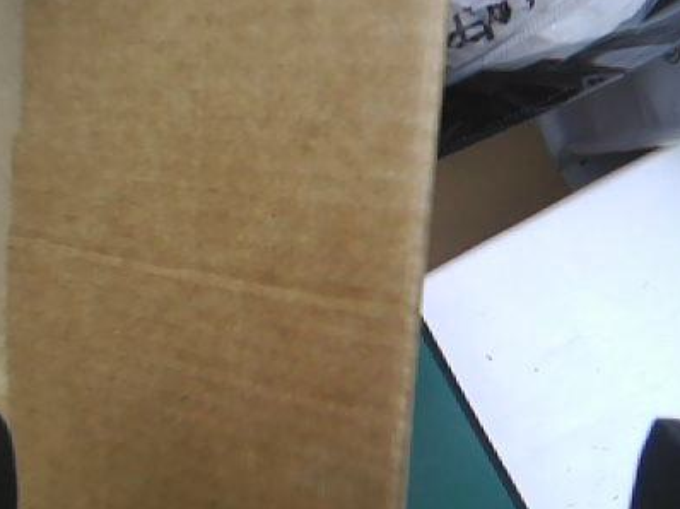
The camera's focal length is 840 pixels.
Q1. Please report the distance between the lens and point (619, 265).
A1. 317 mm.

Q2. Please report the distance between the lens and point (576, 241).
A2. 316 mm.

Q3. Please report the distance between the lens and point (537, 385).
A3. 314 mm.

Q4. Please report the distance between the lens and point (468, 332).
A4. 311 mm.

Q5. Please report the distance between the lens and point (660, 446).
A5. 115 mm.

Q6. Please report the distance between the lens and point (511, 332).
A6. 313 mm.

